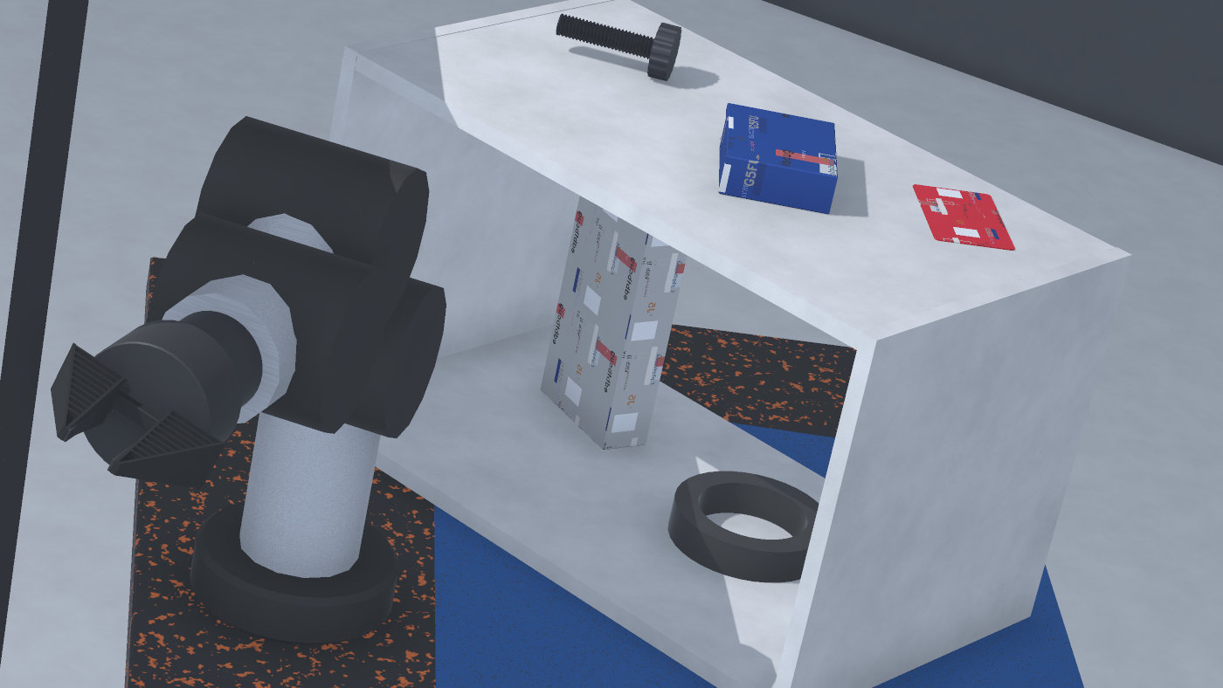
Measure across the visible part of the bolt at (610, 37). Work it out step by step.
Physical size ≈ 8.8 cm
Edge pixels: (557, 23), (676, 55)
Size in pixels = √((676 − 557)² + (55 − 23)²) = 123 px
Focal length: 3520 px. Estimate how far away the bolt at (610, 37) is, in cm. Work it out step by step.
Depth = focal length × physical size ÷ size in pixels = 3520 × 8.8 ÷ 123 = 251.8 cm
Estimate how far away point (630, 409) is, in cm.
248.3
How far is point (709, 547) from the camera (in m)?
2.359
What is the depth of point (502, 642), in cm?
225.3
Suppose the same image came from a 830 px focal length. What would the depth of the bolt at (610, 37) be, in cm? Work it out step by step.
Depth = focal length × physical size ÷ size in pixels = 830 × 8.8 ÷ 123 = 59.4 cm
